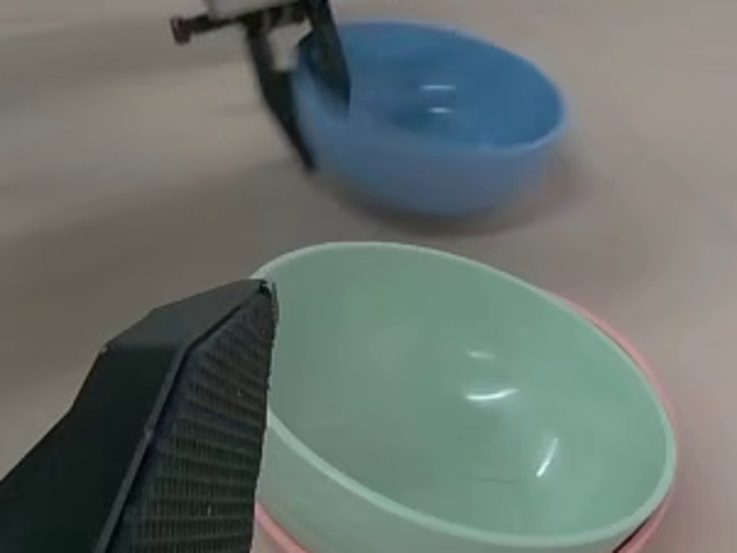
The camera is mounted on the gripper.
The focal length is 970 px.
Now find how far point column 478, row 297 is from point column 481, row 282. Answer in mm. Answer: ~6 millimetres.
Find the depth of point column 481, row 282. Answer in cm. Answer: ~33.1 centimetres.
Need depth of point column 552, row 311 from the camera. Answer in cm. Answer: ~32.7 centimetres.
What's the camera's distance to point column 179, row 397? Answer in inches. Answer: ~2.9 inches.
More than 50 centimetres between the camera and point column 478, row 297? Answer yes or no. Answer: No.
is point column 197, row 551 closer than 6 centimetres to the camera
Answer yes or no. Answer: No.
